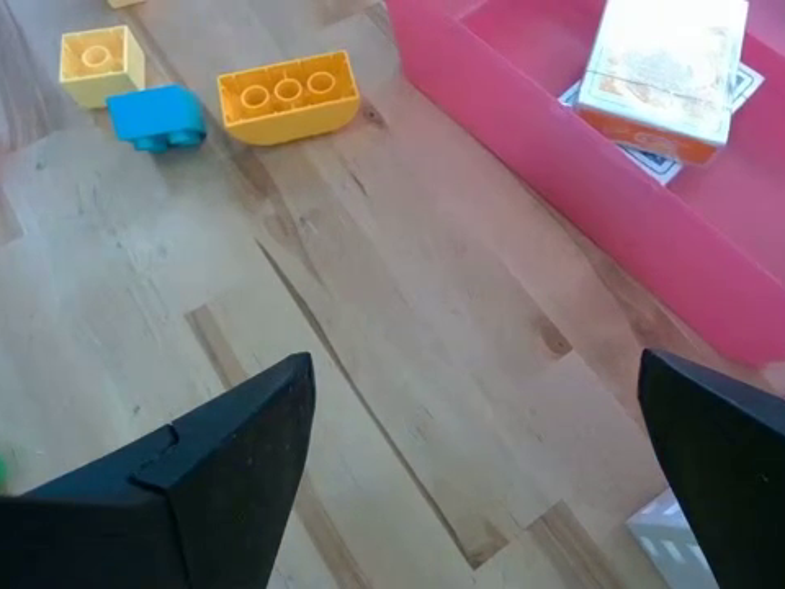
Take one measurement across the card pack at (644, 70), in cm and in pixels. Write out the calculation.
Physical span ≈ 6.5 cm
Opposite edges: (588, 62), (734, 83)
Span in pixels = √((734 - 588)² + (83 - 62)²) = 148 px
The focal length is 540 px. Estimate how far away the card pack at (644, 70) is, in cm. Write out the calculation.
Distance from the camera = focal length × physical span / span in pixels = 540 × 6.5 / 148 = 23.7 cm
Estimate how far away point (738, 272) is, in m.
0.183
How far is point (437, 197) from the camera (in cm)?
25.8
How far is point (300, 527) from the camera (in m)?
0.203
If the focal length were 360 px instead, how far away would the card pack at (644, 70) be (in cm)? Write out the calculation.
Distance from the camera = focal length × physical span / span in pixels = 360 × 6.5 / 148 = 15.8 cm
